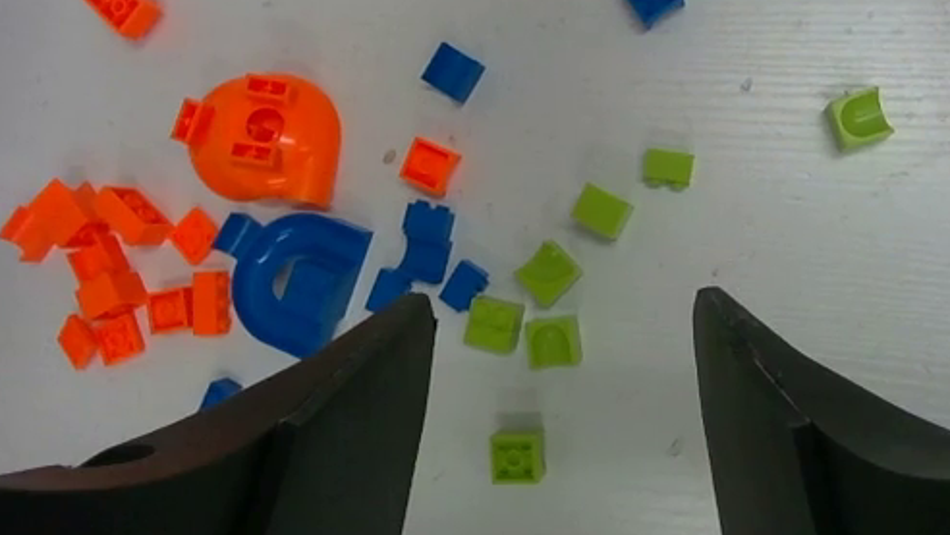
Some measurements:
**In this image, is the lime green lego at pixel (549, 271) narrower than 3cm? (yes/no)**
yes

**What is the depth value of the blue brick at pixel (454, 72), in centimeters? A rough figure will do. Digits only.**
27

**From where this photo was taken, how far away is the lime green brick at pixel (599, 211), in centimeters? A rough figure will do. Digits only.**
25

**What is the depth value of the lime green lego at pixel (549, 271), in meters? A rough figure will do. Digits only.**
0.26

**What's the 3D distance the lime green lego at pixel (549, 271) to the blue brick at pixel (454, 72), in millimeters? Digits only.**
78

